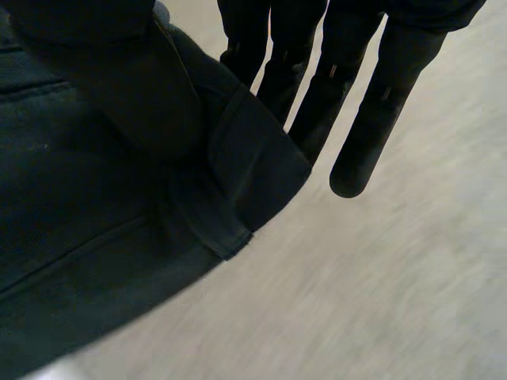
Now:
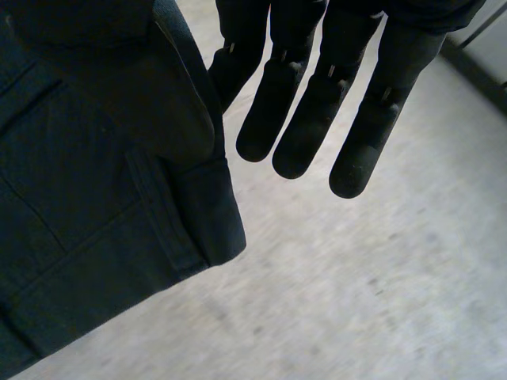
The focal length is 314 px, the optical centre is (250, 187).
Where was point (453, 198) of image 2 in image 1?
out of view
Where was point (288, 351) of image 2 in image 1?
[429, 222]
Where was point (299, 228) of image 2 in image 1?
[419, 114]
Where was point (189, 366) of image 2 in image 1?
[344, 242]
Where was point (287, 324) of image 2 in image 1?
[424, 201]
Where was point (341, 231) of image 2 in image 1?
[468, 107]
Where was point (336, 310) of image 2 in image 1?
[473, 182]
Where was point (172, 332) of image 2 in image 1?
[323, 218]
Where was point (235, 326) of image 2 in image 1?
[375, 208]
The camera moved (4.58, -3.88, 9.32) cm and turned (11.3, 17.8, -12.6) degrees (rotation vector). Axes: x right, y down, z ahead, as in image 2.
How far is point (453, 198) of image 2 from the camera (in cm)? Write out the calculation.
Match in image 1: out of view, so can't triangulate
Depth by eye ≈ 78.6 cm
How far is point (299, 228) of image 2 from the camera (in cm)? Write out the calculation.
Match in image 1: (419, 114)
Lens distortion: small
Without the rotation = (419, 114) rotated by (-11.3, -17.8, 12.6) degrees = (311, 205)
Disparity in y = 205 − 228 = -23 px
Pixels from centre = 205 − 187 = 18 px
Depth = (focal length × move down − pixels from centre × move ahead) ÷ disparity = (314 × (-3.88) − 18 × 9.32) ÷ (-23) = (-1218.32 − 167.76) ÷ (-23) = -1386.08 ÷ (-23) = 60.3 cm
